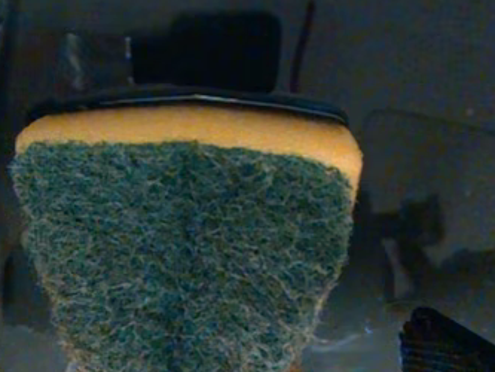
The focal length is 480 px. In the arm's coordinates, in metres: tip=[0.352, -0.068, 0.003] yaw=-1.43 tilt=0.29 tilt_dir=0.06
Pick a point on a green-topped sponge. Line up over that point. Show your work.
Green-topped sponge: pixel (188, 250)
Where the gripper would land: (191, 333)
Offset right in the image ≈ -0.001 m
Offset up in the image ≈ 0.022 m
Image right, in the arm's axes = (cos(yaw), sin(yaw)) = (cos(-1.43), sin(-1.43)) = (0.140, -0.990)
Image up, in the arm's axes = (-sin(yaw), cos(yaw)) = (0.990, 0.140)
Move = offset right × image right + offset up × image up = -0.001 × (0.140, -0.990) + 0.022 × (0.990, 0.140) = (0.022, 0.004) m
Target = tip + move = (0.352, -0.068) + (0.022, 0.004) = (0.374, -0.064) m
Length of the move = √(0.022² + 0.004²) = 0.022 m
Lined up before moving (within 0.02 m)? 0.022 ≥ 0.02, so no
